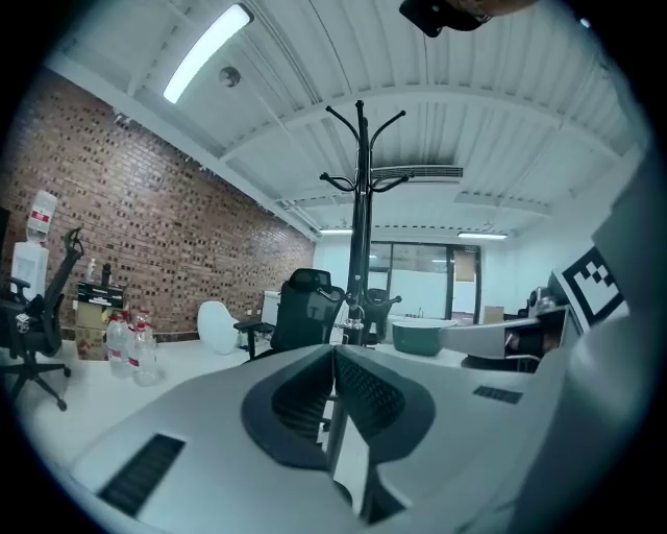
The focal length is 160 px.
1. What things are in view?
Coat rack, office chairs, water bottles, water dispenser, brick wall, ceiling lights, black-and-white marker
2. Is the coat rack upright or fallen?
The coat rack is upright.
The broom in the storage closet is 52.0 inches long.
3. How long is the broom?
52.0 inches
4. depth of the spot located at (360, 208)
Give it in cm.
72 cm
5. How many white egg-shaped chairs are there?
There is one white egg-shaped chair.
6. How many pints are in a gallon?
8 pints
